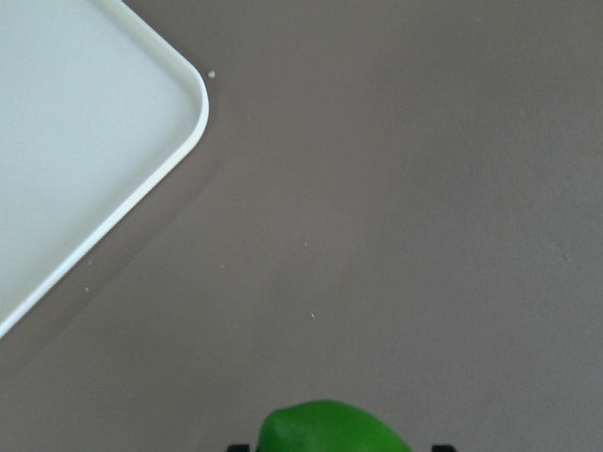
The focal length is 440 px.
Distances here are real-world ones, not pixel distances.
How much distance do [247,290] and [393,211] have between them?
8.7 centimetres

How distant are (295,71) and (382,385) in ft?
0.583

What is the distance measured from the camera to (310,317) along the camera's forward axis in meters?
0.222

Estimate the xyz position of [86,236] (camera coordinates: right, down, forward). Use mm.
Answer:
(-117, 7, 235)

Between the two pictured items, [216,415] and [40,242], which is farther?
[40,242]

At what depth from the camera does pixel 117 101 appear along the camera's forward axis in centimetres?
26.1

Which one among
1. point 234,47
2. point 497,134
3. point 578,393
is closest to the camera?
point 578,393

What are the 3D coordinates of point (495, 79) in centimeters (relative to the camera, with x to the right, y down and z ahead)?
(10.5, -7.9, 23.7)

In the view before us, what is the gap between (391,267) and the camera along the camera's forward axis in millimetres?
222

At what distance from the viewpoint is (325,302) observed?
22.3 centimetres

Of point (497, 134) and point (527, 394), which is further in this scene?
point (497, 134)

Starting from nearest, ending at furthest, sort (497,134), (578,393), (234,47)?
1. (578,393)
2. (497,134)
3. (234,47)

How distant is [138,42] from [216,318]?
175 mm

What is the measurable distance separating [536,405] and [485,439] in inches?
1.12

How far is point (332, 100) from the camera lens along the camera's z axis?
24.6 cm

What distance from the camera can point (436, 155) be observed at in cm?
23.2

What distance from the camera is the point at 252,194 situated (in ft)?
0.787

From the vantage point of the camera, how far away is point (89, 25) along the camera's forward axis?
0.904 feet

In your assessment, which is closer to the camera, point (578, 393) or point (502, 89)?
point (578, 393)

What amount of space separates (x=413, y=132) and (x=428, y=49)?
5.1 centimetres

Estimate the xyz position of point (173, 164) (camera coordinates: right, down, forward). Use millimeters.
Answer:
(-72, -34, 243)

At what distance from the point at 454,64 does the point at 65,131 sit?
230 mm

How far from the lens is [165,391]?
0.732 ft
